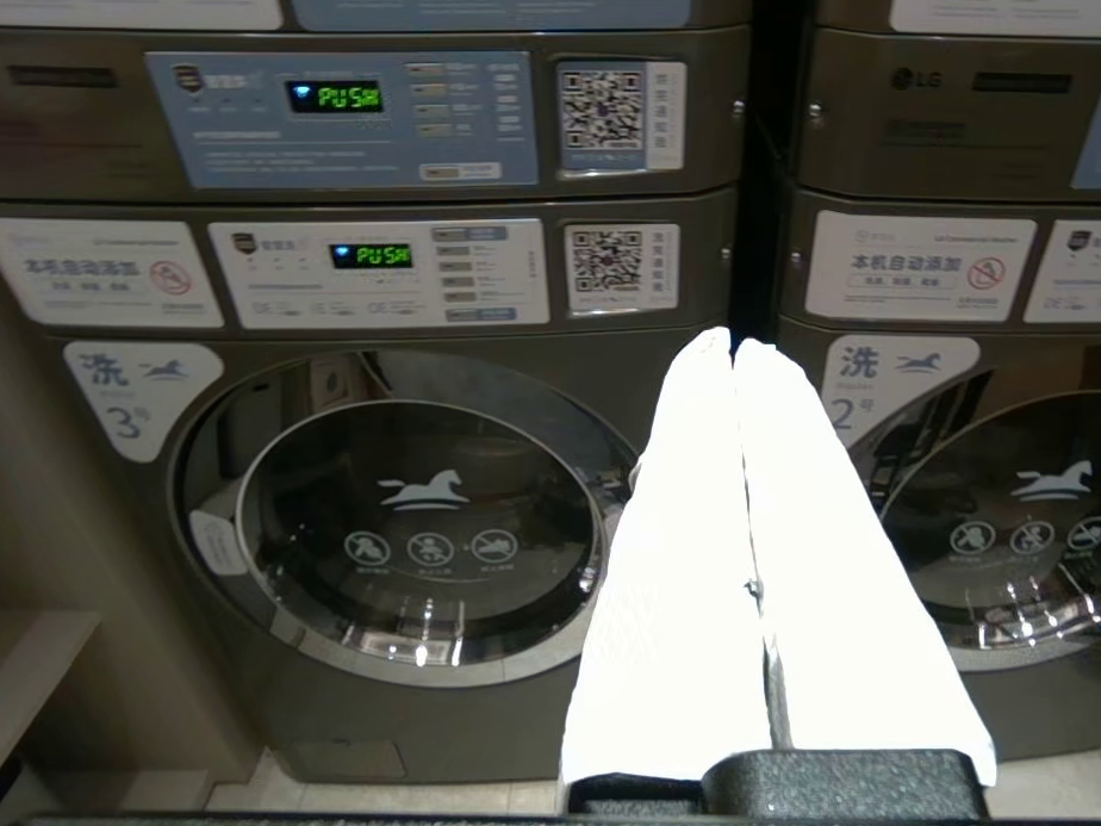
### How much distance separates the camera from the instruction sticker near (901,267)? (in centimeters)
The camera is 71.5 centimeters from the instruction sticker near (901,267).

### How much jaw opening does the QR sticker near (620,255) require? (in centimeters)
The QR sticker near (620,255): about 9.9 centimeters.

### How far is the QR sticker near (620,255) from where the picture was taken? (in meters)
It's roughly 0.703 meters from the lens.

